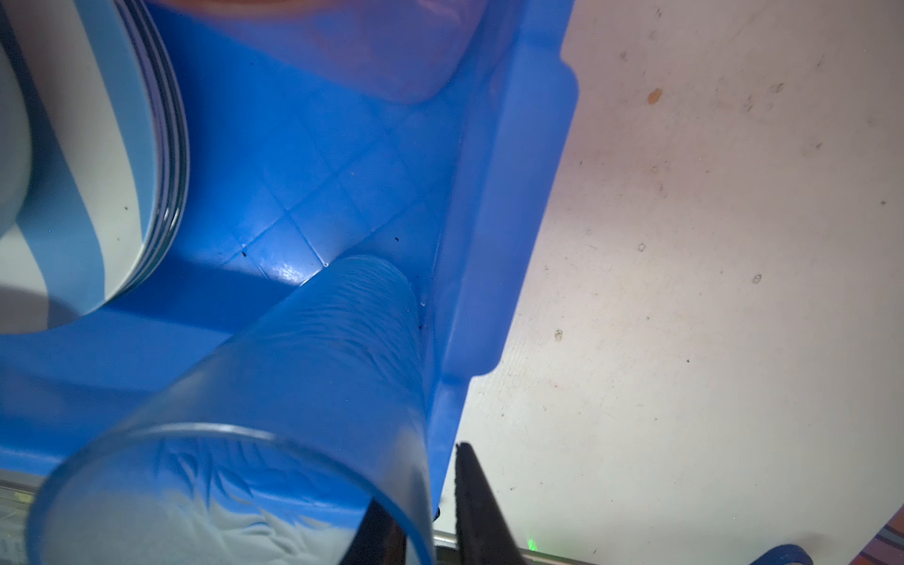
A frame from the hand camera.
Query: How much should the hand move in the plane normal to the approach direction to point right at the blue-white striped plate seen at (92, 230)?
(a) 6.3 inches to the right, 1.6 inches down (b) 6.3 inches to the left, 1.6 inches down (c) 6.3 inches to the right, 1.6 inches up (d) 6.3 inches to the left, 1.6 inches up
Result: d
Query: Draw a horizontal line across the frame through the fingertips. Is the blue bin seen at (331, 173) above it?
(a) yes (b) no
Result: a
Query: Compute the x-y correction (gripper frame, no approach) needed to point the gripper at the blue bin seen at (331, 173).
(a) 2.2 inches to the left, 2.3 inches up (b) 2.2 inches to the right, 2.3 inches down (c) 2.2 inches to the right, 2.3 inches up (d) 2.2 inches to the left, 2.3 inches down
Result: a
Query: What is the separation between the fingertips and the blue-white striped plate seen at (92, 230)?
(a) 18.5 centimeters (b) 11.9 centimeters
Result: a
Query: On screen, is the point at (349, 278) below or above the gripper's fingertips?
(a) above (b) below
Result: a
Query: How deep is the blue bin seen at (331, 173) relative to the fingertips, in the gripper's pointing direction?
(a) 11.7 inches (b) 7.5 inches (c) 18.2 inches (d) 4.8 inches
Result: d
